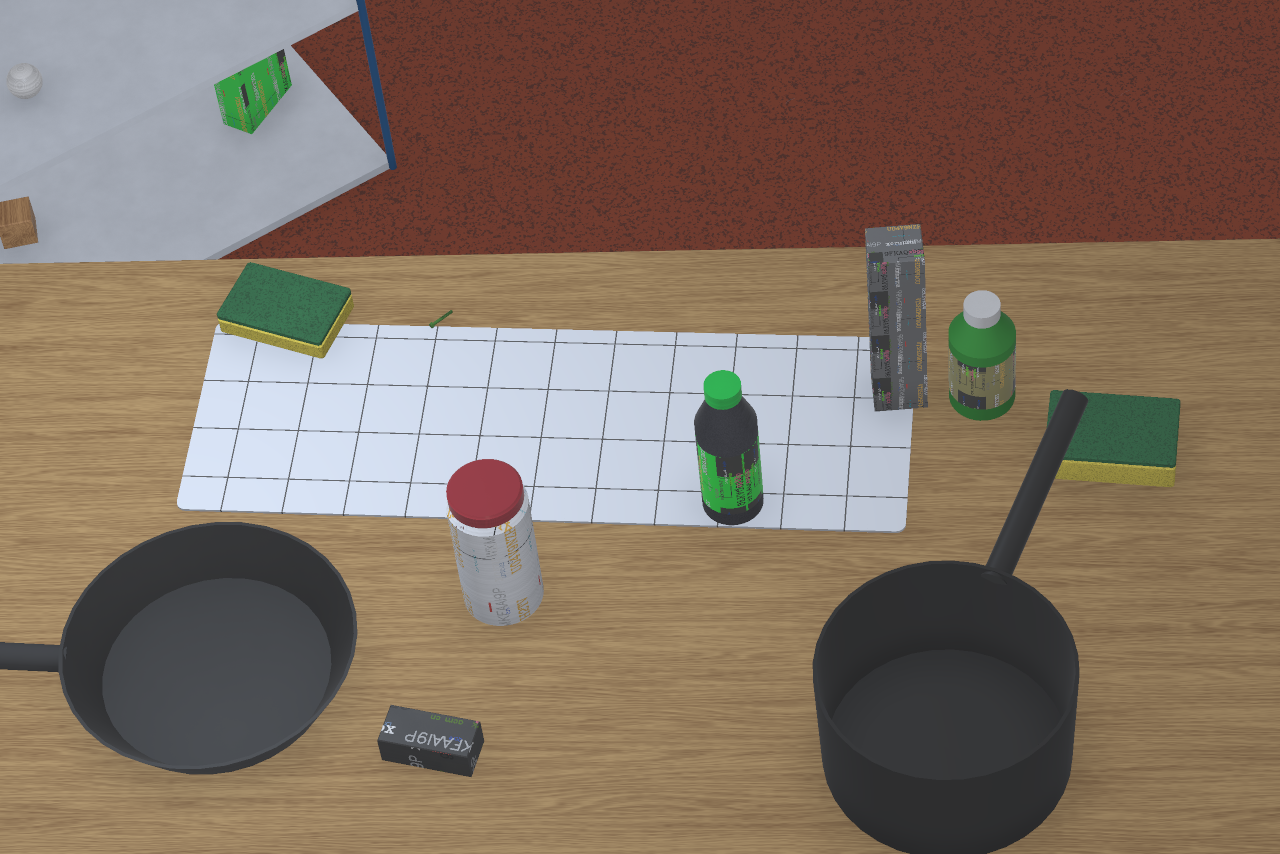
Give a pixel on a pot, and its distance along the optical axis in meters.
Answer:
[953,690], 2.724 meters

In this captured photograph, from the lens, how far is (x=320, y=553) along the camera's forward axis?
9.204ft

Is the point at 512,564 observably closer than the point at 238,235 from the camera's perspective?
Yes

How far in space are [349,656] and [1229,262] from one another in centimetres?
83.9

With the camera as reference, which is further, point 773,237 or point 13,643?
point 773,237

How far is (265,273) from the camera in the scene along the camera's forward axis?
119.08 inches

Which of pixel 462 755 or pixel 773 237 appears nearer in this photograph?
pixel 462 755

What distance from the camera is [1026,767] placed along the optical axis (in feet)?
8.398

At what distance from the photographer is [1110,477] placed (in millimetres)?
2836

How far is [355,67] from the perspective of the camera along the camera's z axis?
4239mm

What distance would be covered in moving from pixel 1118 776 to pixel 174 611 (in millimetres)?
775

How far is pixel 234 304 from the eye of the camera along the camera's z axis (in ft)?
9.859

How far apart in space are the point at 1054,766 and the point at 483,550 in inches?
18.72

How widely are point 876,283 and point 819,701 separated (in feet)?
1.226

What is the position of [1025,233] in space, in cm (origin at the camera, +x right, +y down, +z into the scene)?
(44.3, -22.2, 398.7)

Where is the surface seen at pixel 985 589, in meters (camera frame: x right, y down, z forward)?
(0.267, 0.125, 2.678)

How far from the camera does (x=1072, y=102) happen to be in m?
4.110

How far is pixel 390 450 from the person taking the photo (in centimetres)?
292.1
